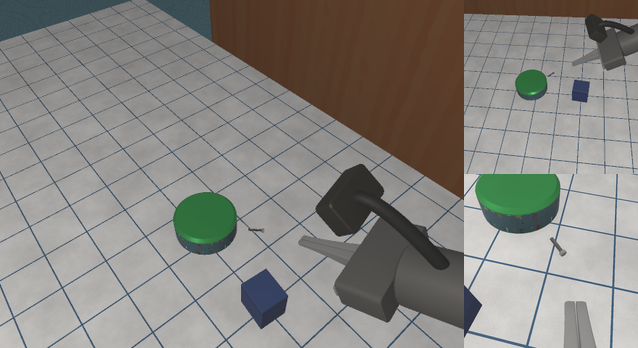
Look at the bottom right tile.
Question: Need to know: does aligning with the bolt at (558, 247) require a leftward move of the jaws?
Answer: Yep.

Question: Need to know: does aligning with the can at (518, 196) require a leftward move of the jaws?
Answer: Yep.

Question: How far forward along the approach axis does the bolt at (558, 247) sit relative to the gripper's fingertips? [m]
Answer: 0.062

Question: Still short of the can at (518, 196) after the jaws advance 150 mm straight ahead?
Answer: Nope.

